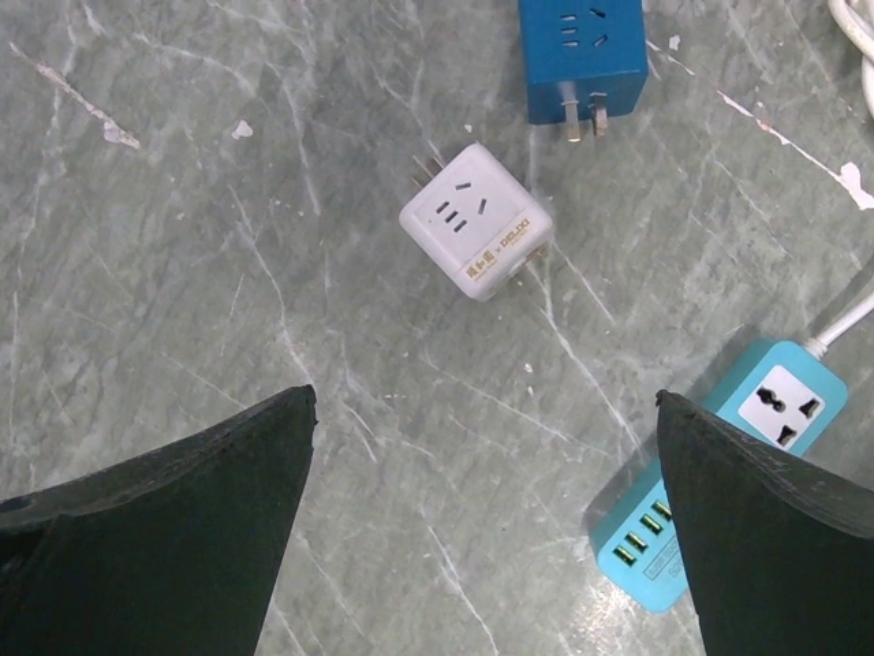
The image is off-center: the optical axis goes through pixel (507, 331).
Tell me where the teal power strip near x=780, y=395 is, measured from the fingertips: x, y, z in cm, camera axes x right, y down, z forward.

14.9, 1.6, 15.8

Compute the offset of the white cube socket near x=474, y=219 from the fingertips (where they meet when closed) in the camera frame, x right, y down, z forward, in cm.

-1.0, -7.2, 13.8

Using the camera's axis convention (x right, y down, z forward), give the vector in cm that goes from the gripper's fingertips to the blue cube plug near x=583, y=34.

4.3, -16.0, 13.2

